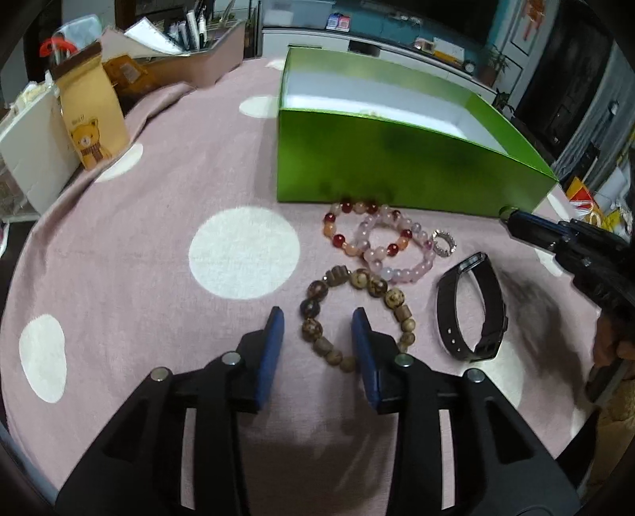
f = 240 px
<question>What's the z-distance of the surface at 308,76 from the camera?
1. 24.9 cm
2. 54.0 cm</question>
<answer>1.</answer>
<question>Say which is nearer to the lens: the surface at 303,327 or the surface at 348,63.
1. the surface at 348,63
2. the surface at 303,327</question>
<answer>2.</answer>
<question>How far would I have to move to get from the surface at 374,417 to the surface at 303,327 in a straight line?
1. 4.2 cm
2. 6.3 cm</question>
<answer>2.</answer>
